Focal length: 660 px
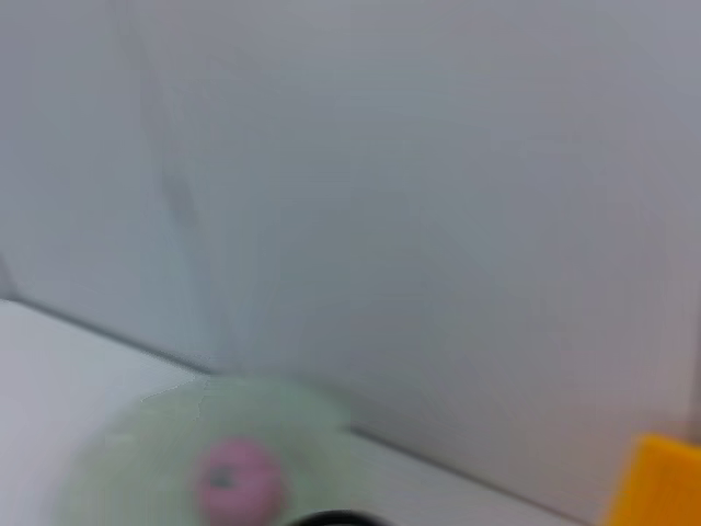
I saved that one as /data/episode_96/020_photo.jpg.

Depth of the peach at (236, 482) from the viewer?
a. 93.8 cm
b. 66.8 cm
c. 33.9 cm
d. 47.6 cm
d
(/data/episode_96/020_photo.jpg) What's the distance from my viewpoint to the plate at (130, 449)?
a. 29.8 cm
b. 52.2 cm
b
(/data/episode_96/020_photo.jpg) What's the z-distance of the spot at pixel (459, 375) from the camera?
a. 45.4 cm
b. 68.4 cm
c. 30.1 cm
a
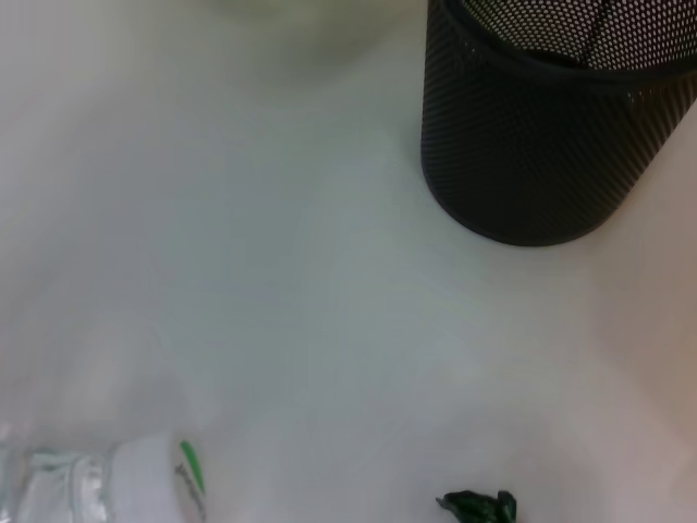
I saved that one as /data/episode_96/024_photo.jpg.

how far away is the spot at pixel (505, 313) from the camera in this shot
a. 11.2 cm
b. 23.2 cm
b
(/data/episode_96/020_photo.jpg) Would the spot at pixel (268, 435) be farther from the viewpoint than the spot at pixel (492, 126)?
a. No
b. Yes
b
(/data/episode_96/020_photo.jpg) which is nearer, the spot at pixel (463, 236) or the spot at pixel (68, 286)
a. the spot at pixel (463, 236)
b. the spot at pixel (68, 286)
a
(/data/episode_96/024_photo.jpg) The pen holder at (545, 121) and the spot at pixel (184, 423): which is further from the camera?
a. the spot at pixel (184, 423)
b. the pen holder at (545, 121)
a
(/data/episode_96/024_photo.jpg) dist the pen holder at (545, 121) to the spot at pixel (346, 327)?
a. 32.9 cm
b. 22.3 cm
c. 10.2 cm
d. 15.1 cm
c
